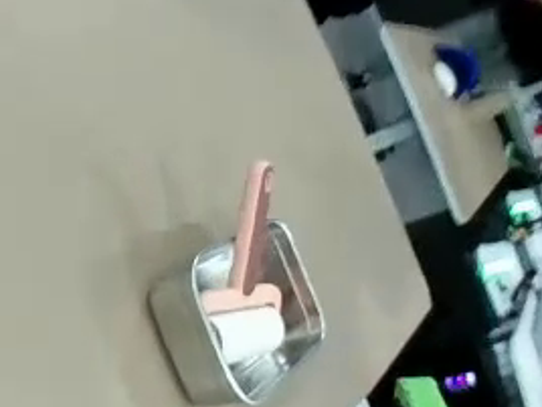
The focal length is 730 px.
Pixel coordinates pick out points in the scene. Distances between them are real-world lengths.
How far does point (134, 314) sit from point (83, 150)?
0.135 m

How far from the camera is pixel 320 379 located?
0.765 meters

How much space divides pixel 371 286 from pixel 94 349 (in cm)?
53.6

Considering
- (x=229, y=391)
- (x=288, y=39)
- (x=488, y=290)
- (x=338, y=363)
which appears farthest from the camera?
(x=488, y=290)

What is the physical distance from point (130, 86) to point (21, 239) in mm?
224

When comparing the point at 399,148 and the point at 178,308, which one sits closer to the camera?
the point at 178,308

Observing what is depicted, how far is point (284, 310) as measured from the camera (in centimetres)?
69.8

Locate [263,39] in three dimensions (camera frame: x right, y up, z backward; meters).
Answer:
(-0.007, 0.216, -0.954)

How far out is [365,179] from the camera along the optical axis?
108.8 cm

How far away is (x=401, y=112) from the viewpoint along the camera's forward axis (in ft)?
7.339

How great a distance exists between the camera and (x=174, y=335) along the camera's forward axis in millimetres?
554

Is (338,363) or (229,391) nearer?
(229,391)

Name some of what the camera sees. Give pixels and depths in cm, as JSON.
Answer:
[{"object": "tin", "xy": [191, 339], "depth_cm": 54.4}]

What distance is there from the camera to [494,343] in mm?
2053

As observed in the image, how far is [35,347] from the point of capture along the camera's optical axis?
0.456 meters

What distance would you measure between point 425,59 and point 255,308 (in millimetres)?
1813

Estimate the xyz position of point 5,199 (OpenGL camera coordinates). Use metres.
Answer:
(-0.180, 0.003, -0.478)

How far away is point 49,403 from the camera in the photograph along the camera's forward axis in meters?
0.449
